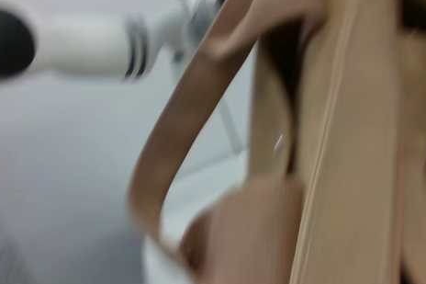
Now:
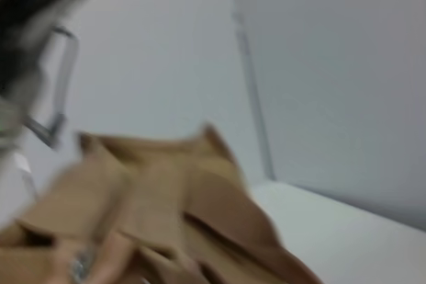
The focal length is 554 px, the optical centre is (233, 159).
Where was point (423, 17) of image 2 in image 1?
out of view
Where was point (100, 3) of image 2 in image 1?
out of view
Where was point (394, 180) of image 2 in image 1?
out of view
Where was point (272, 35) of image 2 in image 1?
out of view
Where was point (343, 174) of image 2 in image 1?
out of view
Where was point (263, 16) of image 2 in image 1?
out of view
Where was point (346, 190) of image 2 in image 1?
out of view
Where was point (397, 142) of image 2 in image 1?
out of view
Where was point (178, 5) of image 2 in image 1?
out of view
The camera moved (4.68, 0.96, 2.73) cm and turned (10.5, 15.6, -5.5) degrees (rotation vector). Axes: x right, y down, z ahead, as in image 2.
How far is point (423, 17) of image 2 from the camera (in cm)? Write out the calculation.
Match in image 1: out of view, so can't triangulate
Estimated depth ≈ 67.2 cm
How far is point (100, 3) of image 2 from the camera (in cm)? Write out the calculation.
Match in image 1: out of view, so can't triangulate
Estimated depth ≈ 88.8 cm
